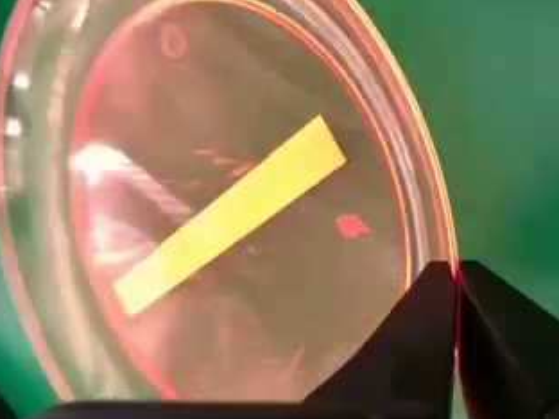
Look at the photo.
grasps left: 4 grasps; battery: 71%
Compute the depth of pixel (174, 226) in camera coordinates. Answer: 0.173 m
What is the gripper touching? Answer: The rim of a clear round container
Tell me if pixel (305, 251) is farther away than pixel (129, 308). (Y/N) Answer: N
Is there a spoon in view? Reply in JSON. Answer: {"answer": "no"}
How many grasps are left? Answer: There are 4 grasps left.
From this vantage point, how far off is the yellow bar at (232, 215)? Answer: 0.160 m
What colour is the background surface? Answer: Green
